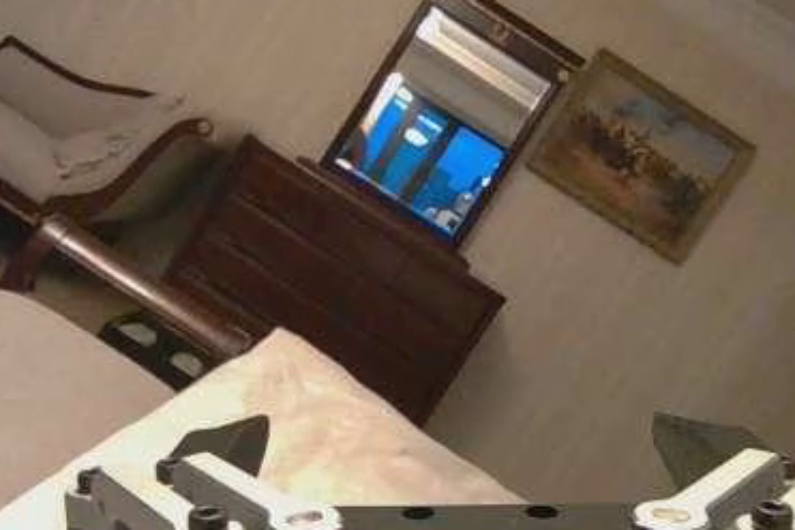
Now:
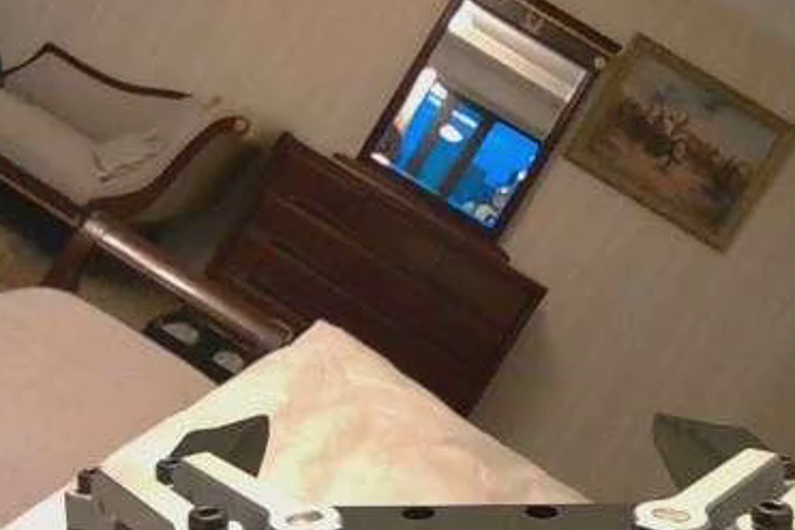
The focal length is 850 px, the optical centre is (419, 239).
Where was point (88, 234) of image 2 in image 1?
[47, 236]
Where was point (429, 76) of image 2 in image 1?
[395, 80]
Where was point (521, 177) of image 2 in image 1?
[485, 183]
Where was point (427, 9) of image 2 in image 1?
[395, 15]
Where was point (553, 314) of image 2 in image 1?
[512, 322]
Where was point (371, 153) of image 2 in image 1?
[335, 157]
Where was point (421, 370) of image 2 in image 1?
[379, 375]
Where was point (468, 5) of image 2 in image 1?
[436, 13]
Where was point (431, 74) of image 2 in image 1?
[398, 78]
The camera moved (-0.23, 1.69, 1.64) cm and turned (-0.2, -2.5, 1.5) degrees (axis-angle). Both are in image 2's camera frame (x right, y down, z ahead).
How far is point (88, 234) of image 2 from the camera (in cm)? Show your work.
In image 1: (47, 236)
Lens distortion: small
With the camera's turn undone = (47, 236) rotated by (0.2, 2.5, -1.5) degrees = (90, 242)
Parallax in y = 242 - 234 = 8 px, too small to triangulate
Depth by eye: about 169.0 cm
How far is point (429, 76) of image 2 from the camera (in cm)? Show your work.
In image 1: (395, 80)
Lens distortion: small
With the camera's turn undone = (395, 80) rotated by (0.2, 2.5, -1.5) degrees = (428, 77)
Parallax in x = 428 - 429 = -1 px, too small to triangulate
Depth by eye: about 352.7 cm
